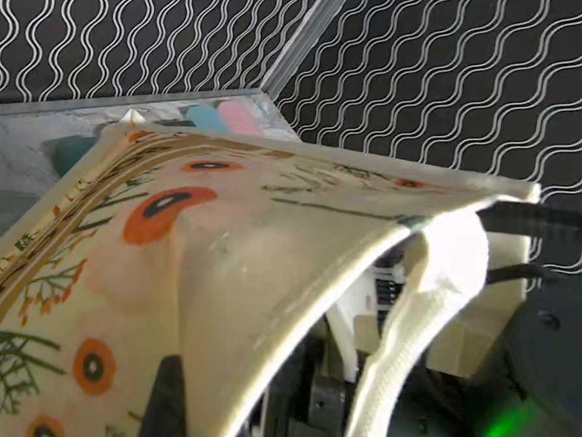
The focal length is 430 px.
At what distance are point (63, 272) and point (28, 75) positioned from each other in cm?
52.8

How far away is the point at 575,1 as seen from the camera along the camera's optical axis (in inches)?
26.12

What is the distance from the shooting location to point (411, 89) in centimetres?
83.2

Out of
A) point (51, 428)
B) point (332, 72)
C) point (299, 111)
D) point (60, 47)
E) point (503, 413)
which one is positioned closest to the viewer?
point (51, 428)

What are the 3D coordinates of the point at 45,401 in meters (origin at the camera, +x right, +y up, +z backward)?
(-0.073, -0.051, -0.126)

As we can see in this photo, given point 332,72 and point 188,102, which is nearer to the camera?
point 188,102

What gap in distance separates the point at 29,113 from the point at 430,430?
1.939 feet

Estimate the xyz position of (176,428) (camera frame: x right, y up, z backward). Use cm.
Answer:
(-2.0, -3.3, -7.7)

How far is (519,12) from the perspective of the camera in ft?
2.316

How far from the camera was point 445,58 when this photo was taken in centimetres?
78.4

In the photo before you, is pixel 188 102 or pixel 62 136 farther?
pixel 188 102

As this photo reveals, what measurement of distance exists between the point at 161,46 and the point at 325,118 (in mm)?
406

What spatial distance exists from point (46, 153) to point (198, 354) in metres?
0.559

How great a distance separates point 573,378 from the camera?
0.196 m

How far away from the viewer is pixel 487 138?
777 millimetres

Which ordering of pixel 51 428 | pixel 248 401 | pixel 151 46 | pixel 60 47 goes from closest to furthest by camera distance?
pixel 248 401, pixel 51 428, pixel 60 47, pixel 151 46

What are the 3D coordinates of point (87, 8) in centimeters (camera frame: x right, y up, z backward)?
(-28.1, 27.2, -52.5)

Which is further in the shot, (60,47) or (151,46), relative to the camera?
(151,46)

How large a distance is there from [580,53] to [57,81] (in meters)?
0.757

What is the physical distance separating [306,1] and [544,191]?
0.509 m

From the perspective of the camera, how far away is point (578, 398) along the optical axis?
0.626 feet

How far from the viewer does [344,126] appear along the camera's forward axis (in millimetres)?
930

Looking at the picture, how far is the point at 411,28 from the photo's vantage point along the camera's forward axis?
807mm
